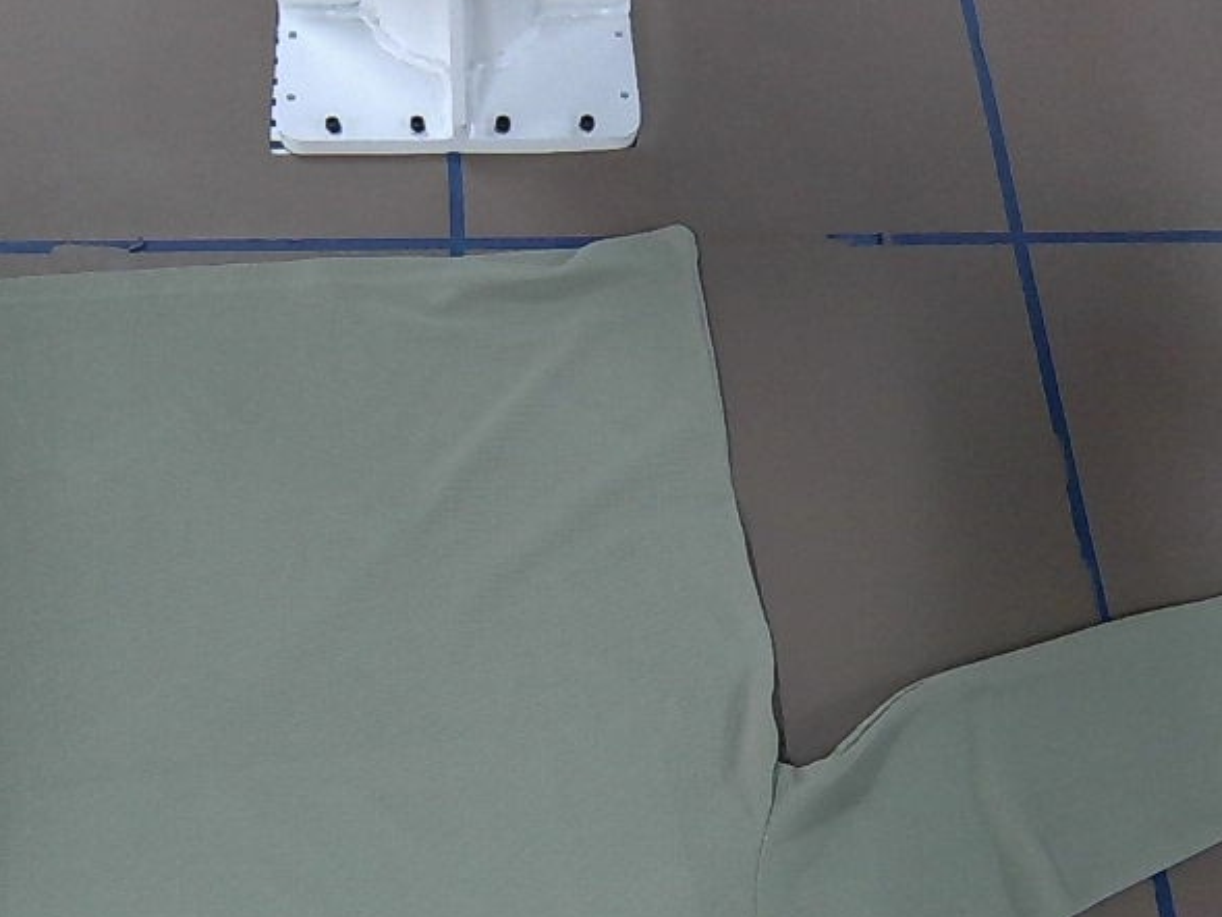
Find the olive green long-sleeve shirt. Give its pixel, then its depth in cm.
(366, 839), 81.4 cm
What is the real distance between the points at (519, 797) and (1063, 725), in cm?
33.2
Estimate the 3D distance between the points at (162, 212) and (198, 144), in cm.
5.9
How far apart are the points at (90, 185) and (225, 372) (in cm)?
19.4
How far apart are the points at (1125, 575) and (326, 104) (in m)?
0.637
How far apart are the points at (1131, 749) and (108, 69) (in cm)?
85.4
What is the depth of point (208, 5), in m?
1.076
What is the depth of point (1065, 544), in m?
0.921
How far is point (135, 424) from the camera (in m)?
0.924
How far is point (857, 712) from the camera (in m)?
0.860
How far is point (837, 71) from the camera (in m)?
1.076
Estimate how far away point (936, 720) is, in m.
0.858
